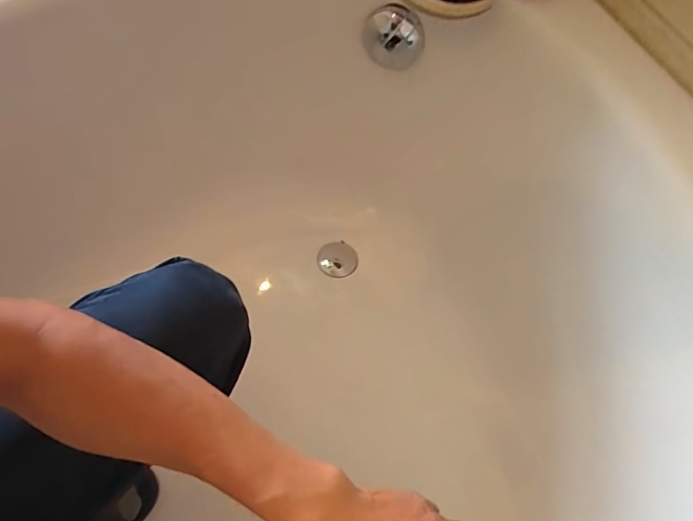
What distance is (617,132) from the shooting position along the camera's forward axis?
0.572 metres

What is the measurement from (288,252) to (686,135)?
1.985 feet

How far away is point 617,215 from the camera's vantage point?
2.001 ft

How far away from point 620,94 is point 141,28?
2.036 feet

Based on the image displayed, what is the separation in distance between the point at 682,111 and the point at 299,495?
58.1 cm

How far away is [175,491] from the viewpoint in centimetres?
61.4

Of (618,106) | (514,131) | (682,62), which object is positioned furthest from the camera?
(514,131)

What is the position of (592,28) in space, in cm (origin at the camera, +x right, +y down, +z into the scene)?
(27.0, -25.5, 49.4)

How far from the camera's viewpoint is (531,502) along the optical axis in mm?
604

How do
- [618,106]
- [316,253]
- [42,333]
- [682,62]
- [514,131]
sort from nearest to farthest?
1. [42,333]
2. [682,62]
3. [618,106]
4. [514,131]
5. [316,253]

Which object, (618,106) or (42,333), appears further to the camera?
(618,106)

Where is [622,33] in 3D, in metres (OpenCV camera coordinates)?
(0.301, -0.248, 0.492)

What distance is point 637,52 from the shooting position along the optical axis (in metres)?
0.505

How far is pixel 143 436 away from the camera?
0.295 meters

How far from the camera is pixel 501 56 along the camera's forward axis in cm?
55.5

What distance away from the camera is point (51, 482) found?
1.108ft

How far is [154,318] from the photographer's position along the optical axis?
1.219ft

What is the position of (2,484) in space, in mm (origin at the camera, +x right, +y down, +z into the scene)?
(-255, 166, 324)

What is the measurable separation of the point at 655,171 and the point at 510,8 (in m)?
0.277

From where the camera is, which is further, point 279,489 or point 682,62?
point 682,62

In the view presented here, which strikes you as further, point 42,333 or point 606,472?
point 606,472

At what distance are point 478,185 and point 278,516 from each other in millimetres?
554
